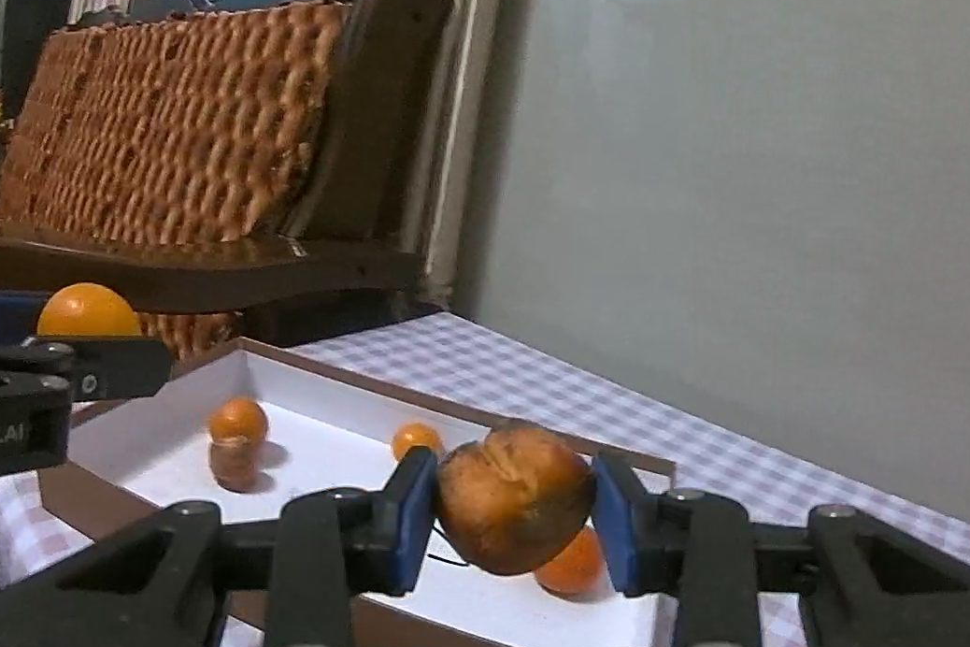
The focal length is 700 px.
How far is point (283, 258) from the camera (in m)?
0.647
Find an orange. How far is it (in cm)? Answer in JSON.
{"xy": [238, 418], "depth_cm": 39.1}
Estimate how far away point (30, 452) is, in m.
0.116
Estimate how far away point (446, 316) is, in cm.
79.0
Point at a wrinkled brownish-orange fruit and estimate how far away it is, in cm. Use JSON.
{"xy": [514, 497], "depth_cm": 12.5}
